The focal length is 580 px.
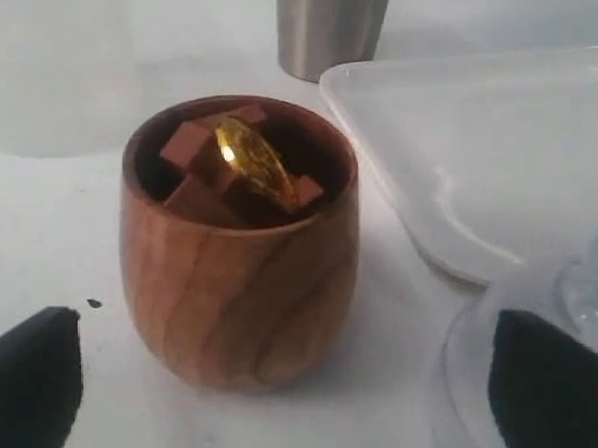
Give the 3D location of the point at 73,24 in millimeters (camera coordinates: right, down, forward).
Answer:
(-100, -89, 251)

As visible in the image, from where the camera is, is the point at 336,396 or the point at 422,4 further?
the point at 422,4

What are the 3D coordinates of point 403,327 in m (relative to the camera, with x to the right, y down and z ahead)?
(0.039, 0.038, 0.221)

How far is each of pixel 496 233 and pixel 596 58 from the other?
0.215 m

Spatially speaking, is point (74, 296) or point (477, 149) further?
point (477, 149)

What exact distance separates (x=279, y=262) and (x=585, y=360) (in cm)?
7.1

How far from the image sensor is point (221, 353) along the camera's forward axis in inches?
6.30

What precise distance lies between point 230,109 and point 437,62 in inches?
8.83

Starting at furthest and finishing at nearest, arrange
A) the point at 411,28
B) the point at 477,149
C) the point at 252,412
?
the point at 411,28
the point at 477,149
the point at 252,412

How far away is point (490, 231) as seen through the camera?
269 mm

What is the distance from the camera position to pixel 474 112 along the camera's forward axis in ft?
1.139

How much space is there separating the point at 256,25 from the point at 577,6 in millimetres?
296

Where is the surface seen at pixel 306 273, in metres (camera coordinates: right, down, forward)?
(0.002, 0.013, 0.153)

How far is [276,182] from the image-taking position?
0.161 metres

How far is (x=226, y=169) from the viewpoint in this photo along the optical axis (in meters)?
0.152

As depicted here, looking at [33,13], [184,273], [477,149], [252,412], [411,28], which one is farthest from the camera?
[411,28]

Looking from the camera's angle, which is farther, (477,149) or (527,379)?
(477,149)

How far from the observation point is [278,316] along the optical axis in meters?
0.156

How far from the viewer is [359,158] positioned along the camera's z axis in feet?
0.960

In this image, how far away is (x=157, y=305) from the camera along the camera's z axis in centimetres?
15.7

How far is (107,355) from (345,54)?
0.234 metres

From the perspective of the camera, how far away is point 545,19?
48.2 cm

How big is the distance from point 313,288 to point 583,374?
75 mm
